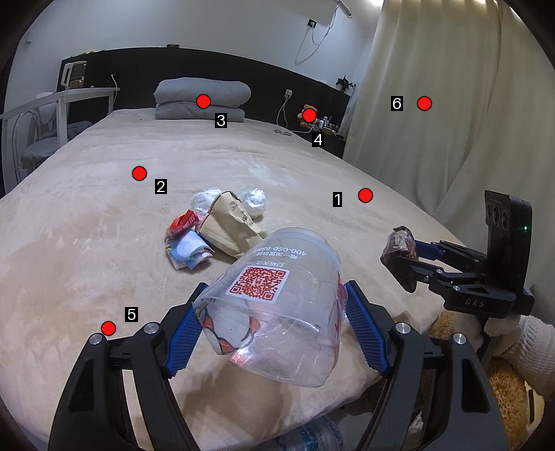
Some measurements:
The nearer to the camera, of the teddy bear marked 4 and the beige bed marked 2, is the beige bed.
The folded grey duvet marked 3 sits 118.5cm from the camera.
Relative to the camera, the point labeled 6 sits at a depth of 114.0cm.
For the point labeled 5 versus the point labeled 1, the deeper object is the point labeled 1.
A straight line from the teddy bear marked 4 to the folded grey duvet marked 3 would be 115.3cm long.
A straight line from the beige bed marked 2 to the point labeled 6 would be 183.3cm long.
